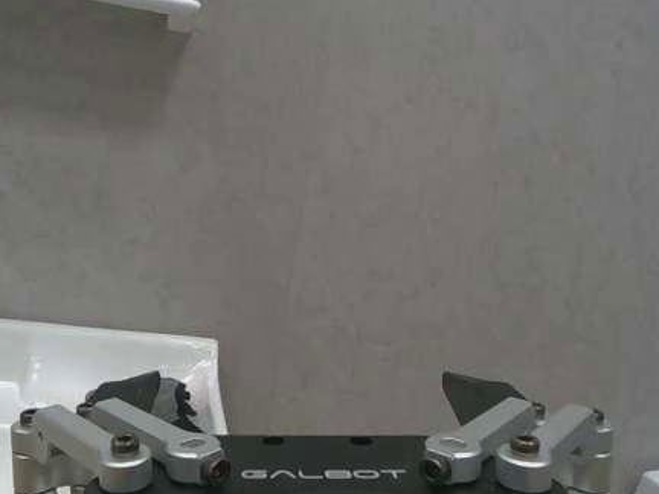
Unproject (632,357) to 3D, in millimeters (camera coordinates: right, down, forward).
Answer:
(444, 163, 912)

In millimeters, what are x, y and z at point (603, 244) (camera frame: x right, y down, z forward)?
(381, -3, 865)

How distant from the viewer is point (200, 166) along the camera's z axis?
2.307ft

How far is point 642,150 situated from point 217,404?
0.668 meters

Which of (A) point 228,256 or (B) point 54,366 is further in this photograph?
(A) point 228,256

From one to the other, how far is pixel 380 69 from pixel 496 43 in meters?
0.157

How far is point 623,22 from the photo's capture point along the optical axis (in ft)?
2.658

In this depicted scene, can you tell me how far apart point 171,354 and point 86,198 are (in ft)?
0.691

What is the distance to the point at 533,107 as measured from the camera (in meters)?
0.800

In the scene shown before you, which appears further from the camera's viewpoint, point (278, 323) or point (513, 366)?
point (513, 366)

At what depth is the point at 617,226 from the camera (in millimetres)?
865

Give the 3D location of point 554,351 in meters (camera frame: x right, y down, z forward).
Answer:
(0.320, 0.150, 0.878)

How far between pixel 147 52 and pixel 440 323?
20.20 inches

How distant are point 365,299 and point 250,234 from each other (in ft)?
0.582

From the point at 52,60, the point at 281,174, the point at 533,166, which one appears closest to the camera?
the point at 52,60

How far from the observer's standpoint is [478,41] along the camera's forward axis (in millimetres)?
764

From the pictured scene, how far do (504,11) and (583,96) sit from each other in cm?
16.0

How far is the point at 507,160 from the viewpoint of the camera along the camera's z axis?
80.4cm

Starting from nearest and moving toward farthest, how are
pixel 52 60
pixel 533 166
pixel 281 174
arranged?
pixel 52 60 → pixel 281 174 → pixel 533 166

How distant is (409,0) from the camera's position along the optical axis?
73.2 cm

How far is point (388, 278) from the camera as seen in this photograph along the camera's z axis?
79.4cm

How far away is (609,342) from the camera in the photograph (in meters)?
0.898

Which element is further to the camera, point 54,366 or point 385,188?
point 385,188
